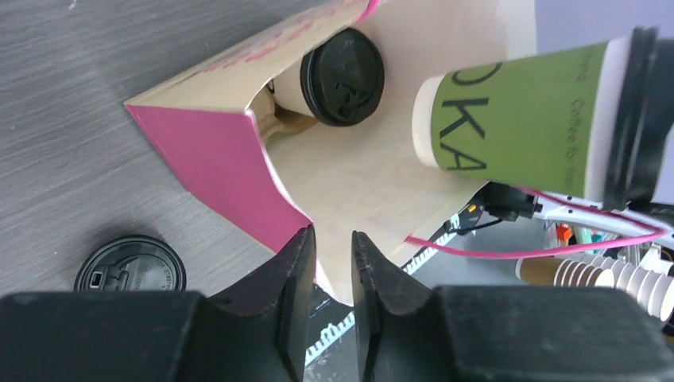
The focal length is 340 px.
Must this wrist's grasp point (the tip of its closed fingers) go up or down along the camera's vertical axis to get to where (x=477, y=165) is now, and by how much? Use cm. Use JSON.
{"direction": "up", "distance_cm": 3.4}

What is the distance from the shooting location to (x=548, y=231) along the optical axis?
0.84m

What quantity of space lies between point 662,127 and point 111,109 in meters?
0.41

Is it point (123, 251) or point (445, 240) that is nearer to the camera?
point (123, 251)

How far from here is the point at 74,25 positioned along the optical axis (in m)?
0.31

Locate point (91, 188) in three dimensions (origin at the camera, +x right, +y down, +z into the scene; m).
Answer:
(-0.239, -0.005, 0.331)

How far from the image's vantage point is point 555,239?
2.804 feet

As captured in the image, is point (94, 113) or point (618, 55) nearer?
point (618, 55)

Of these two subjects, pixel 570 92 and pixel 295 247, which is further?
pixel 570 92

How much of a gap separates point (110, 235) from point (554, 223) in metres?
0.92

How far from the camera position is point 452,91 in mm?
201

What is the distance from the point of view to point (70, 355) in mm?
30

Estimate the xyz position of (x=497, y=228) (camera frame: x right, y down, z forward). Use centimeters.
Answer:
(34.2, 7.5, 72.5)

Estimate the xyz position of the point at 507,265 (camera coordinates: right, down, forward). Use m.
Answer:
(0.383, 0.162, 0.767)

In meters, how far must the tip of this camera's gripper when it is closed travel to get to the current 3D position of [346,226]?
0.08

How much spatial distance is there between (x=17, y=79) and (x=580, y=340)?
41.0 cm

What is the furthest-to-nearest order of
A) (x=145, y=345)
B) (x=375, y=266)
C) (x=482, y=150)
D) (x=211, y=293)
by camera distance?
(x=211, y=293)
(x=482, y=150)
(x=375, y=266)
(x=145, y=345)

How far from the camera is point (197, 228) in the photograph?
1.285 ft

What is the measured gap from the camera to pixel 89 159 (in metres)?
0.33

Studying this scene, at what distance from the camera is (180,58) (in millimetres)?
357

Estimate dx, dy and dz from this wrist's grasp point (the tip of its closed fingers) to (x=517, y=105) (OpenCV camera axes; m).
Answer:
(0.093, -0.062, 0.021)

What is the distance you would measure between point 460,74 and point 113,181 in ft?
1.09

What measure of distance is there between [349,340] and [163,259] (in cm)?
31.8

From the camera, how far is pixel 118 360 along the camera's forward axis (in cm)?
3.0

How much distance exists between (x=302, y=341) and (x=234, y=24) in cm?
37.7

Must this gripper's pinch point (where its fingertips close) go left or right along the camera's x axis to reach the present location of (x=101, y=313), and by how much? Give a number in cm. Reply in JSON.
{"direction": "left", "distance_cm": 2.0}

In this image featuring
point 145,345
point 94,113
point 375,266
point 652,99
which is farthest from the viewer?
point 94,113
